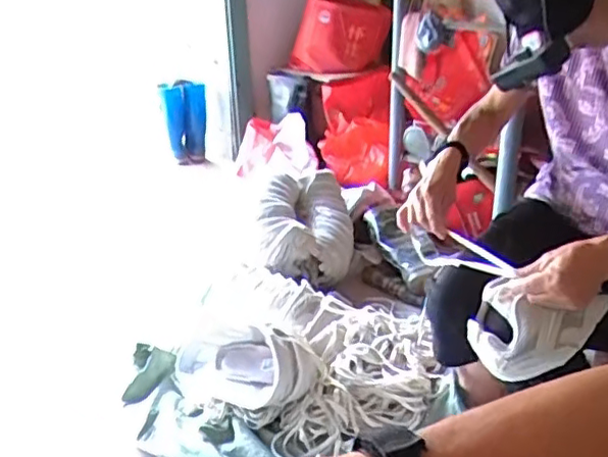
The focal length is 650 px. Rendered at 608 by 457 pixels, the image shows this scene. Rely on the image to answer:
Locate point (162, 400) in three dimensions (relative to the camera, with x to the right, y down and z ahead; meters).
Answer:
(-0.262, 0.319, 1.203)

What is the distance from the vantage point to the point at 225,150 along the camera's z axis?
2184mm

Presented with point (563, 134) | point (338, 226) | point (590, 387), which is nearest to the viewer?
point (590, 387)

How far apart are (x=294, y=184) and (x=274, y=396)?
0.538m

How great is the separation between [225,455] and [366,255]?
0.562 meters

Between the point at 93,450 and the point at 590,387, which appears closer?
the point at 590,387

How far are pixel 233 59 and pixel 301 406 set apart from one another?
1332mm

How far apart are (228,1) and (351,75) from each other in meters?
0.681

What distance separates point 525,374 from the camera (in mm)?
778

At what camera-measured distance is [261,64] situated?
203.8 centimetres

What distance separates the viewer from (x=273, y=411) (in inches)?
43.74

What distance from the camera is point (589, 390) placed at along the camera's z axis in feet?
1.014

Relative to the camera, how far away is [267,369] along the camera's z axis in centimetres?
111.6

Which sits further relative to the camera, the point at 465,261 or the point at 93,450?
the point at 93,450

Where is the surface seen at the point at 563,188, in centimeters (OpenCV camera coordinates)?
(32.9, -5.1, 82.1)

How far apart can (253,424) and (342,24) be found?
1.172m

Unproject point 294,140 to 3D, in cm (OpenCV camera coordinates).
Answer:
(-2.6, -23.6, 173.8)

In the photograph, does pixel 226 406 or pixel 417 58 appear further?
pixel 417 58

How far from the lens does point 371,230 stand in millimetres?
1448

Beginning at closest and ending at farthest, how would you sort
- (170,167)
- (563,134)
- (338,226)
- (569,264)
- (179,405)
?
(569,264) → (563,134) → (179,405) → (338,226) → (170,167)

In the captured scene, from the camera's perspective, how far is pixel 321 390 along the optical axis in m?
1.102

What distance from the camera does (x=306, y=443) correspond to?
1080 mm

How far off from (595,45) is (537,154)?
57.6 cm
